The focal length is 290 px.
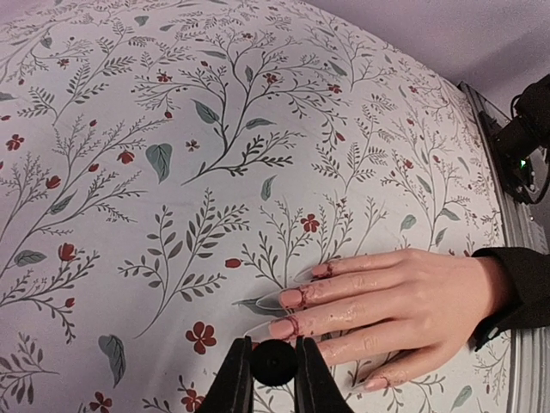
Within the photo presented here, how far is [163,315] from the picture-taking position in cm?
14.3

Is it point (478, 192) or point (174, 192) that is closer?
point (174, 192)

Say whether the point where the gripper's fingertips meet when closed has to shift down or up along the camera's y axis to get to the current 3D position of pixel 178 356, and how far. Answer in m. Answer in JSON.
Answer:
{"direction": "down", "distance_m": 0.029}

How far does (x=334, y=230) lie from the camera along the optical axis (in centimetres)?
20.5

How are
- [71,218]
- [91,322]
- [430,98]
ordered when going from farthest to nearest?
[430,98] → [71,218] → [91,322]

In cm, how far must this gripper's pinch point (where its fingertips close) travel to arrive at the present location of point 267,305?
7.0

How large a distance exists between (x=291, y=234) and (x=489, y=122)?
18.54 inches

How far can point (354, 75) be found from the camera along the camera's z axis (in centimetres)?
33.7

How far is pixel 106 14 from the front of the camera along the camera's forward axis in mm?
276

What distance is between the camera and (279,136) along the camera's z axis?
0.237 meters

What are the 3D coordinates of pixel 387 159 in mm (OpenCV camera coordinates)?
(110, -41, 266)

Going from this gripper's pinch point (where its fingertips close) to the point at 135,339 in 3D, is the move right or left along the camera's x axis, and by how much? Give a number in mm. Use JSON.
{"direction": "left", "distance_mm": 73}

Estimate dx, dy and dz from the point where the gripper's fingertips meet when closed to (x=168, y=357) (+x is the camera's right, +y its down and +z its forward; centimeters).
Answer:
(-5.5, 2.9, 3.9)

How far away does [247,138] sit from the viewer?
0.226 m

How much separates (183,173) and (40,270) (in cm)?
11.4

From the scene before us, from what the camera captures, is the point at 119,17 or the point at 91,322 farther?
the point at 119,17

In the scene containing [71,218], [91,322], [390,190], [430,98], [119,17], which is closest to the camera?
[91,322]

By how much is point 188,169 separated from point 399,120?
0.247m

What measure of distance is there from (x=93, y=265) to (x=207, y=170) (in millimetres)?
99

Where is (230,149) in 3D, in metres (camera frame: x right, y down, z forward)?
(-0.031, -0.040, 0.215)

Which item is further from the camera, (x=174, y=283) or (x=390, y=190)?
(x=390, y=190)

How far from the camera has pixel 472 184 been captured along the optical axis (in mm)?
300

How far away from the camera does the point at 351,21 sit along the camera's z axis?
48.2 cm

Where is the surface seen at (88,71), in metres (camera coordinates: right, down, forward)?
(-0.171, -0.122, 0.218)

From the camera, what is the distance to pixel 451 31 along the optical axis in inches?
17.22

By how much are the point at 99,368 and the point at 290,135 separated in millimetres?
216

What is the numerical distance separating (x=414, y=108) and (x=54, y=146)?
397mm
